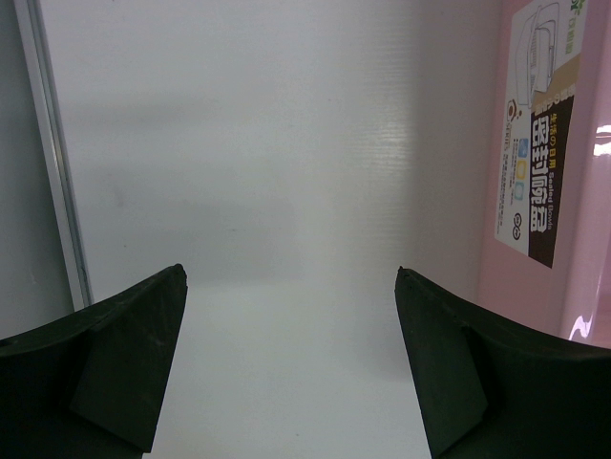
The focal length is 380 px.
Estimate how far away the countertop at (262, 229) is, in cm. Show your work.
Actual size ≈ 33.1 cm
Edge pixels: (81, 229), (481, 229)
Size in the image = 481 - 81 = 400 px
Distance from the camera = focal length × actual size / size in the image = 380 × 33.1 / 400 = 31.4 cm
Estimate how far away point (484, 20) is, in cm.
27.1
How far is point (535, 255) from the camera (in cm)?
21.9
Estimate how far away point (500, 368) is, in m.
0.07
